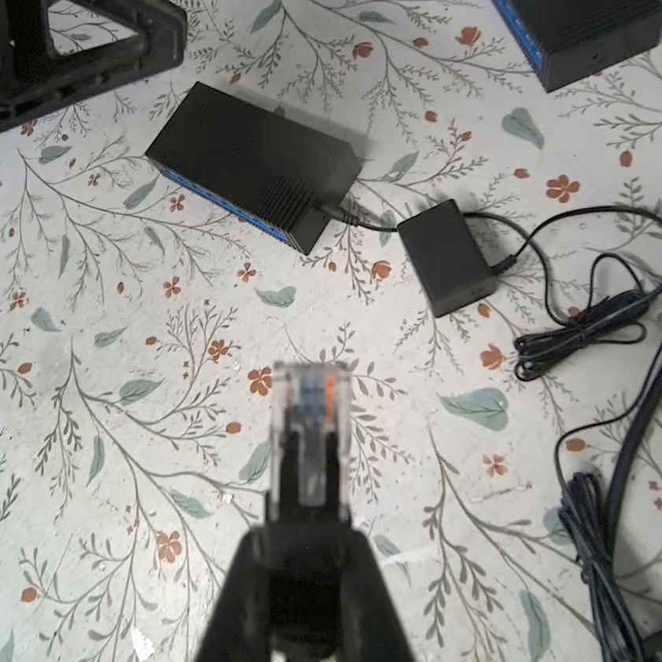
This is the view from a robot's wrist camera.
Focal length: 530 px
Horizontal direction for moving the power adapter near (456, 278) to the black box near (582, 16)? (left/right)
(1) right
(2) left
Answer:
(1)
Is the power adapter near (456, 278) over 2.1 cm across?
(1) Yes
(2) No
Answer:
(1)
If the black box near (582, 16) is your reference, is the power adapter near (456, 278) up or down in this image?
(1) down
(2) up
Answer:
(1)
